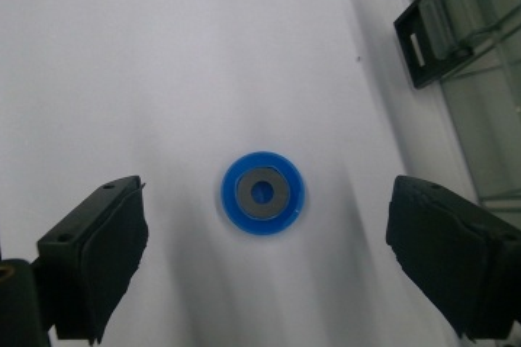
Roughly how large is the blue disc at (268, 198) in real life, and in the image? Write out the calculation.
Physical size ≈ 2.9 cm
Endpoints: (233, 164), (292, 222)
Apparent size = √((292 - 233)² + (222 - 164)²) = 83 px
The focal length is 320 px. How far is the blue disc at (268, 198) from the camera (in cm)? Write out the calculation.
Distance = focal length · physical size / apparent size = 320 · 2.9 / 83 = 11.2 cm
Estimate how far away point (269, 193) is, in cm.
11.1
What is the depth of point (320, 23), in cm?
12.5
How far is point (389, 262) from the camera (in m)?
0.113
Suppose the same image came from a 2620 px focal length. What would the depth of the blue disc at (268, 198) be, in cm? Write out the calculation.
Distance = focal length · physical size / apparent size = 2620 · 2.9 / 83 = 91.5 cm
